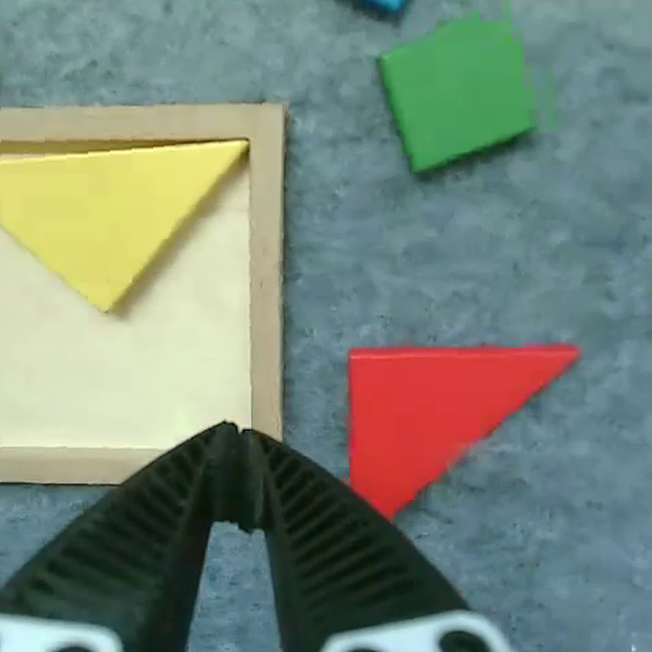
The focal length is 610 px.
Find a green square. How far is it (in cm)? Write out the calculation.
Pixel: (458, 91)
Edges: (392, 113), (523, 64)
Apparent size = sqrt((523 - 392)**2 + (113 - 64)**2) = 140 px
Real size ~ 3.6 cm
Depth = focal length * real size / apparent size = 610 * 3.6 / 140 = 15.7 cm
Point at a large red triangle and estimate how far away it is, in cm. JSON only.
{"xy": [425, 397], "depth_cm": 18.7}
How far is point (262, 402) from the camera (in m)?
0.20
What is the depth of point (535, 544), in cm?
20.5
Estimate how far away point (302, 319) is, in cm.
19.5
